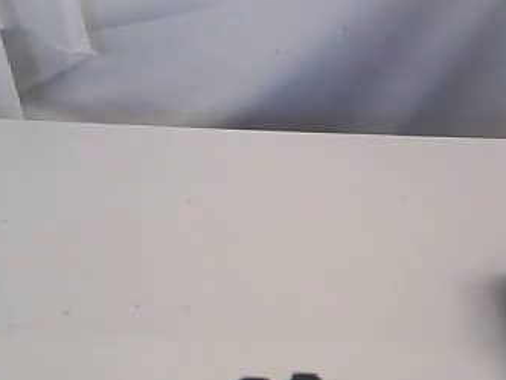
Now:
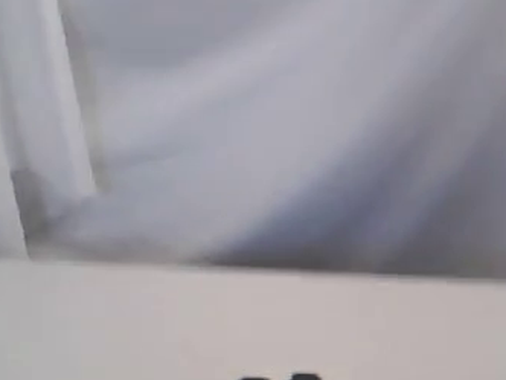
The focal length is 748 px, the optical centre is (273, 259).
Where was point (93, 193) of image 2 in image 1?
[89, 53]
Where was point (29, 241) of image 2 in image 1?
[24, 102]
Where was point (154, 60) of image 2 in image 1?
out of view
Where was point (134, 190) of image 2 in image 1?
[132, 49]
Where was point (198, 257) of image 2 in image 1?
[201, 120]
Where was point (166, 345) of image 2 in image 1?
[169, 201]
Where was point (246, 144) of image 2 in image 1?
out of view
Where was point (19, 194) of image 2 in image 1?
[12, 55]
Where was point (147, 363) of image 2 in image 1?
[150, 218]
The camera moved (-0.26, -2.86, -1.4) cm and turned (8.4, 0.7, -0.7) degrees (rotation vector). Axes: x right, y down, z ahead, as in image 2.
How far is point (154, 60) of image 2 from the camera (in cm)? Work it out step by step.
In image 1: out of view, so can't triangulate
Depth ≈ 80.1 cm
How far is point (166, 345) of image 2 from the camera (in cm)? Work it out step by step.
In image 1: (169, 201)
Lens distortion: small
Corrected for the turn = (169, 201) rotated by (-8.4, -0.7, 0.7) degrees = (160, 310)
Shift in y = 310 − 345 = -35 px
Pixels from centre = 310 − 259 = 51 px
Depth = (focal length × move down − pixels from centre × move ahead) / shift = (748 × (-2.86) − 51 × (-1.4)) / (-35) = (-2139.28 − (-71.4)) / (-35) = -2067.88 / (-35) = 59.1 cm
